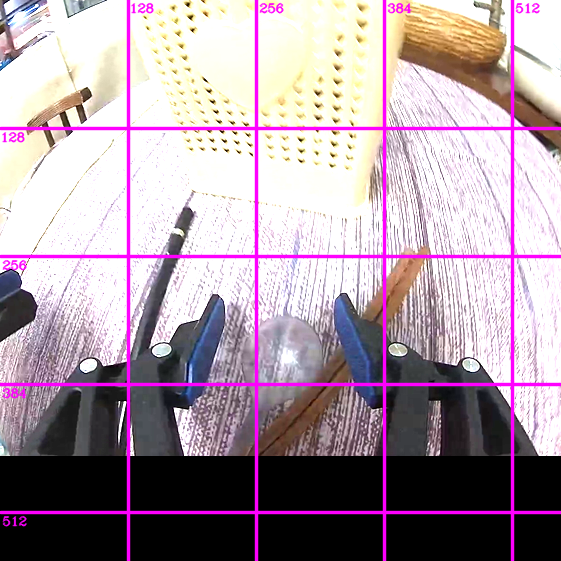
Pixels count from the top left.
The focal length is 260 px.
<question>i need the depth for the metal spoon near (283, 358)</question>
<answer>Its depth is about 11.0 cm.</answer>
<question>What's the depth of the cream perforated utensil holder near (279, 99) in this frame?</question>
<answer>11.3 cm or so.</answer>
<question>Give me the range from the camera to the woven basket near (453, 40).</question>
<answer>Looks like 38.1 cm.</answer>
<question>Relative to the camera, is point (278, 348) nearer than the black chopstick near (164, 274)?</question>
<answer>Yes.</answer>
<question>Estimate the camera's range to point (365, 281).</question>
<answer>Approximately 13.4 cm.</answer>
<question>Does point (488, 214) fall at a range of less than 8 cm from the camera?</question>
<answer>No.</answer>
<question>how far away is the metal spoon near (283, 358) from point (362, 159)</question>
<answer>Just about 10.6 cm.</answer>
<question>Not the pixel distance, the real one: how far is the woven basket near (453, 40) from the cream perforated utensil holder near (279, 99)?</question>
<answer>I get 60.7 cm.</answer>
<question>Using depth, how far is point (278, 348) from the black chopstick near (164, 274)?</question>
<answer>They're about 7.8 cm apart.</answer>
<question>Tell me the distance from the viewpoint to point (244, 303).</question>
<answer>13.1 cm.</answer>
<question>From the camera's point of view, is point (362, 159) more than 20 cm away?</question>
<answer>No.</answer>
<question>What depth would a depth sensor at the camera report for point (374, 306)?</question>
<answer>Point (374, 306) sits about 12.0 cm away.</answer>
